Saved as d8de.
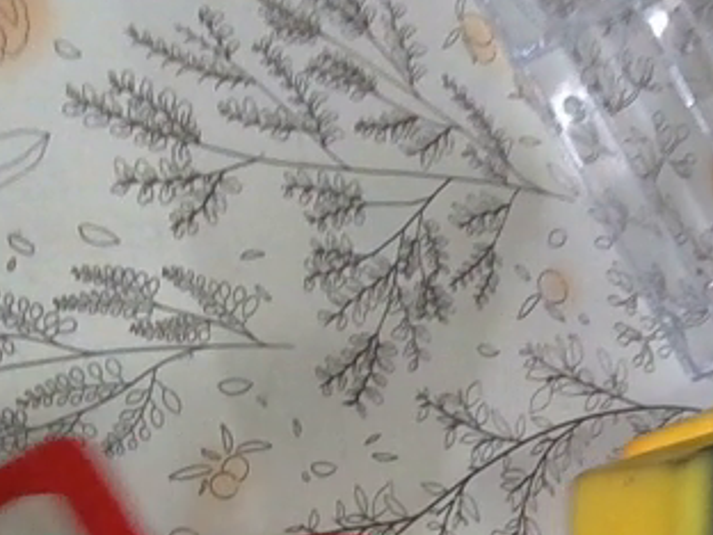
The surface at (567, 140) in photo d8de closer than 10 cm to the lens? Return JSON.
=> {"answer": false}
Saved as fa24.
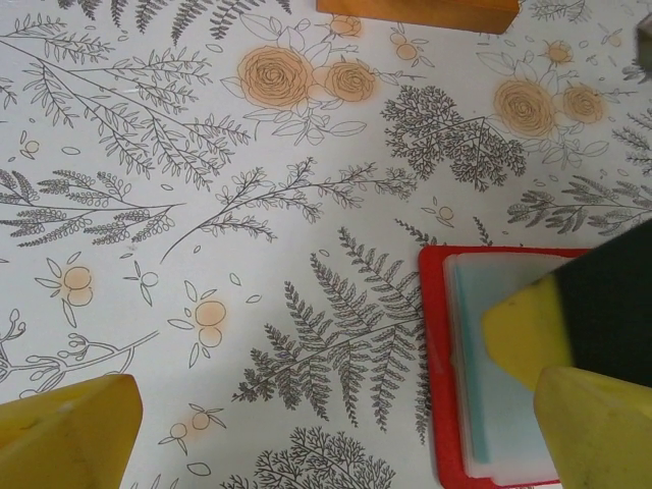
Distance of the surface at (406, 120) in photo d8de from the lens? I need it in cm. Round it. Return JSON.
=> {"answer_cm": 21}
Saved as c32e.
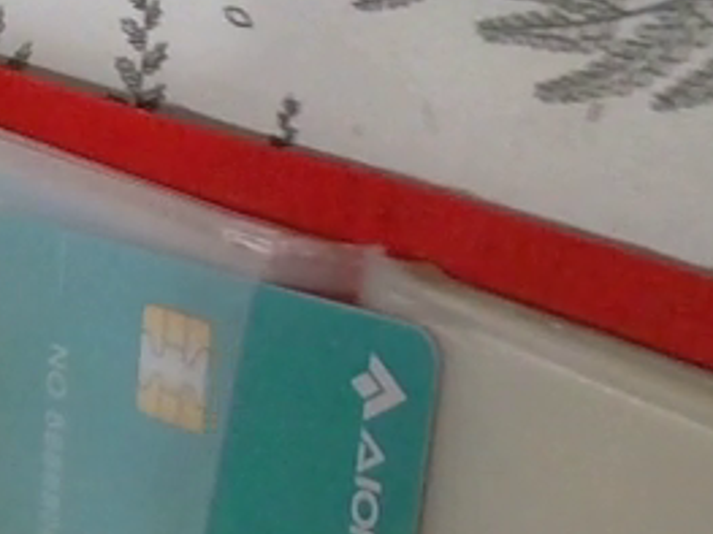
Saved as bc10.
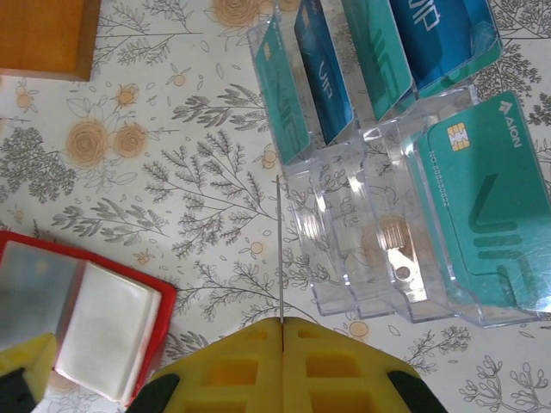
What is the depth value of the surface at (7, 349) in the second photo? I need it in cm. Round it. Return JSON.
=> {"answer_cm": 16}
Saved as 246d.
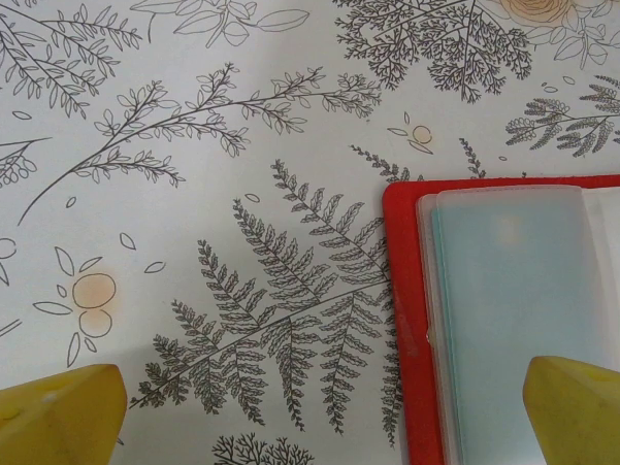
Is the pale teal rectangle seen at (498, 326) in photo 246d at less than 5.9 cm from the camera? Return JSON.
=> {"answer": false}
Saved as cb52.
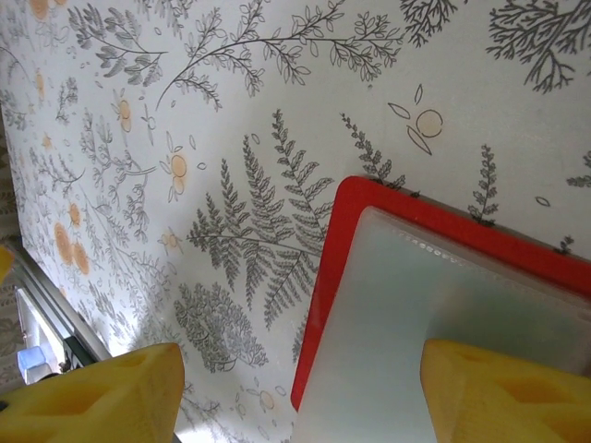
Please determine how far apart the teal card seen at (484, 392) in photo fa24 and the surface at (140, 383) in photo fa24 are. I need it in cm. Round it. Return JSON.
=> {"answer_cm": 15}
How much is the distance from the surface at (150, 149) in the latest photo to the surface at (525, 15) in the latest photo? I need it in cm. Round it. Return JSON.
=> {"answer_cm": 17}
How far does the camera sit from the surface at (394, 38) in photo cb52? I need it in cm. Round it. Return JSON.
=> {"answer_cm": 10}
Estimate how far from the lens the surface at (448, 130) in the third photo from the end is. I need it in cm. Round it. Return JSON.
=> {"answer_cm": 15}
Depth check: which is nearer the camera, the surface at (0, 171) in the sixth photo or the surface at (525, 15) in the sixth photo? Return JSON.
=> {"answer": "surface at (525, 15) in the sixth photo"}
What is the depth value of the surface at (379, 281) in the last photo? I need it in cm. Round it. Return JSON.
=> {"answer_cm": 11}
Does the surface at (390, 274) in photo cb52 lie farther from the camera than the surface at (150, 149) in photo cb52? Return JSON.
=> {"answer": false}
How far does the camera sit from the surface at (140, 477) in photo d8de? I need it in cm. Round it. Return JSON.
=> {"answer_cm": 16}
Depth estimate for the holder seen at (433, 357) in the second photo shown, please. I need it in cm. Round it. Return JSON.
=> {"answer_cm": 18}
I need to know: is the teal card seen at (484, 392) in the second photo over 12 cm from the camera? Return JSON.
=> {"answer": true}
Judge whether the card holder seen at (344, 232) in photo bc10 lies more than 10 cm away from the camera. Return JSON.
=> {"answer": true}
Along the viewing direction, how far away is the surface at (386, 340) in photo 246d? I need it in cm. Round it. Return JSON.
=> {"answer_cm": 14}
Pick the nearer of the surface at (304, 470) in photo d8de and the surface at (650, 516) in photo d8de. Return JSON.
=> {"answer": "surface at (650, 516) in photo d8de"}
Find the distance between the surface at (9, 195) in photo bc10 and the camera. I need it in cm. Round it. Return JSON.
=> {"answer_cm": 30}
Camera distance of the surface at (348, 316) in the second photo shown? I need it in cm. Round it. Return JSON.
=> {"answer_cm": 18}
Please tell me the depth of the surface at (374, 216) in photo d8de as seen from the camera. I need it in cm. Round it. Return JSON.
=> {"answer_cm": 20}
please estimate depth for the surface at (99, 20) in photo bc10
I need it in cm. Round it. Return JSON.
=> {"answer_cm": 29}
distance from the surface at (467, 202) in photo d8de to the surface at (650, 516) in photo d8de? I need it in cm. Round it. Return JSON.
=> {"answer_cm": 11}
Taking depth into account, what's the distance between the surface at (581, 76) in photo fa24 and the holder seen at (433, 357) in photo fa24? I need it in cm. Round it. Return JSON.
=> {"answer_cm": 21}
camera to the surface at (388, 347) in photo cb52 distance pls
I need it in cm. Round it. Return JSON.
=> {"answer_cm": 11}
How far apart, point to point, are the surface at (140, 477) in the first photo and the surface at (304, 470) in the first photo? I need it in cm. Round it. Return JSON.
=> {"answer_cm": 3}
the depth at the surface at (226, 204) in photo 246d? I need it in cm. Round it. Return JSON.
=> {"answer_cm": 14}
